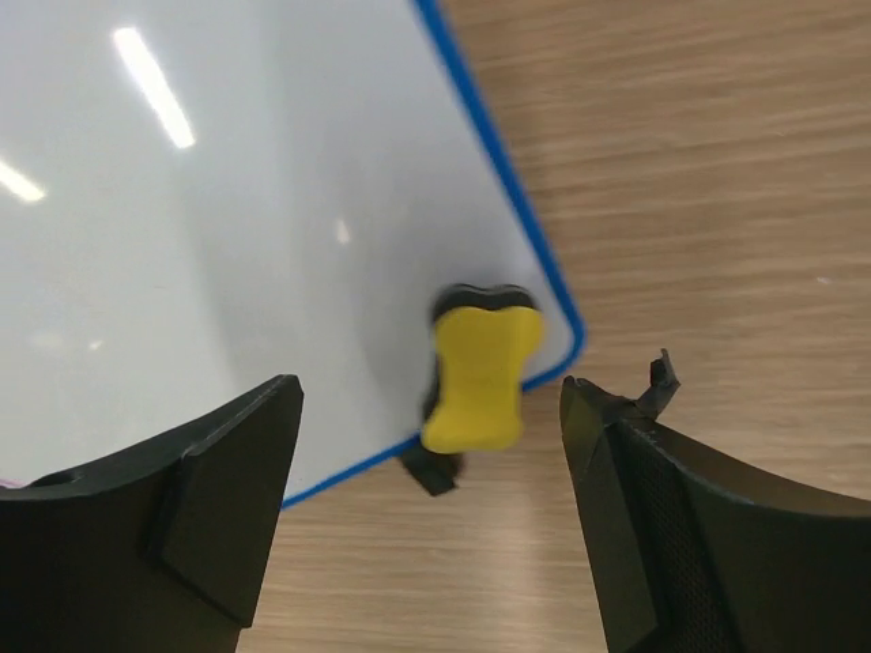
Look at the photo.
<question>Robot, how far forward along the approach axis is the yellow eraser at (x=479, y=367) from your fingertips in centimeters? Roughly is fine.</question>
<answer>3</answer>
<question>What lateral correction lines the TCP up with the yellow eraser at (x=479, y=367) in centimeters? Roughly is fine. Positive means right.</question>
<answer>+2</answer>
